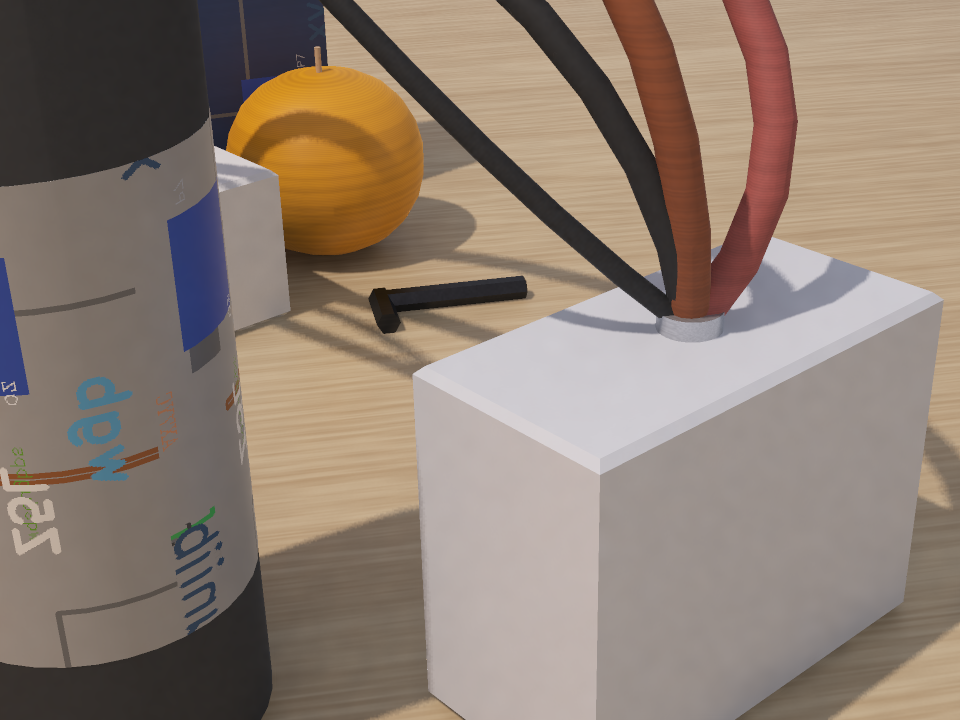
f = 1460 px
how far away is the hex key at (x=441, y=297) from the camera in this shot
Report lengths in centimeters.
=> 56.6 centimeters.
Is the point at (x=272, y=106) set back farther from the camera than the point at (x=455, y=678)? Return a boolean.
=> True
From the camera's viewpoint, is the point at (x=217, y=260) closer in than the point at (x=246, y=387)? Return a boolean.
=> True
